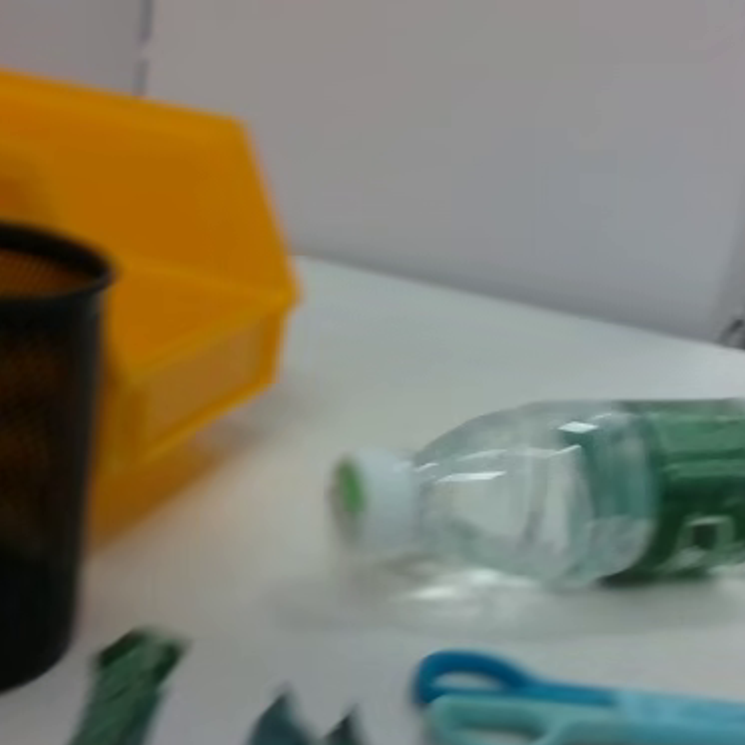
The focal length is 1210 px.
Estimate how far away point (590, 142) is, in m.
0.74
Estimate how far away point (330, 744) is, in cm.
24.7
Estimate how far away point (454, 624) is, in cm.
37.3
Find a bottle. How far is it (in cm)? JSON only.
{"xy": [560, 494], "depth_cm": 37.4}
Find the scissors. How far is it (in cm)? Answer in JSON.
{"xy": [560, 718], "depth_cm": 31.6}
